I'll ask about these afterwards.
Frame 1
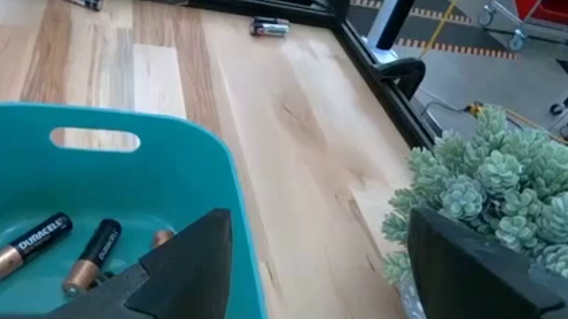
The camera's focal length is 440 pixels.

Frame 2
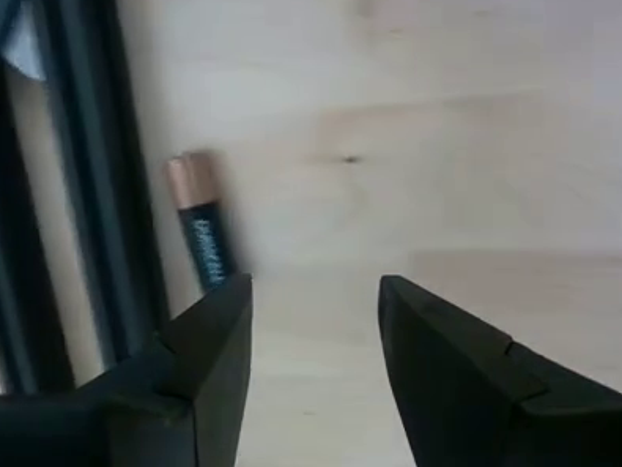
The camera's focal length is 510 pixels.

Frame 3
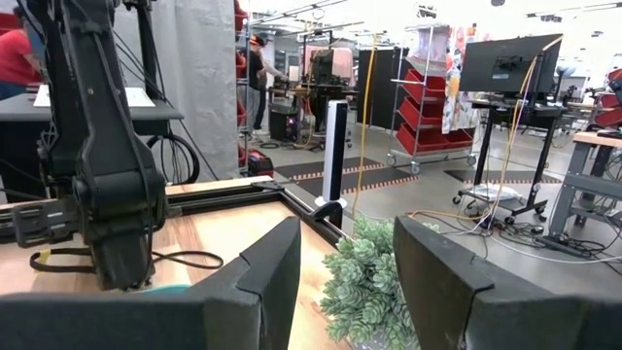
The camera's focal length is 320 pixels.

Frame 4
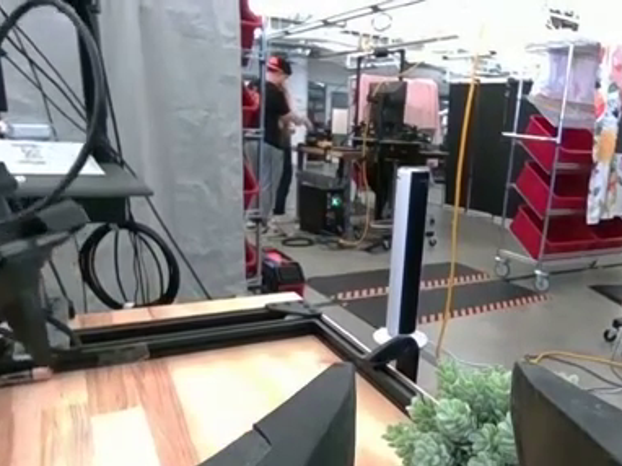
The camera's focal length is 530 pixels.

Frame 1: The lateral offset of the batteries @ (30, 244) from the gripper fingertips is 15 centimetres to the left.
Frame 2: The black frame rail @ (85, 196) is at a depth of 17 centimetres.
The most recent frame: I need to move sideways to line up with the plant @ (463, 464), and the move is 3 centimetres to the right.
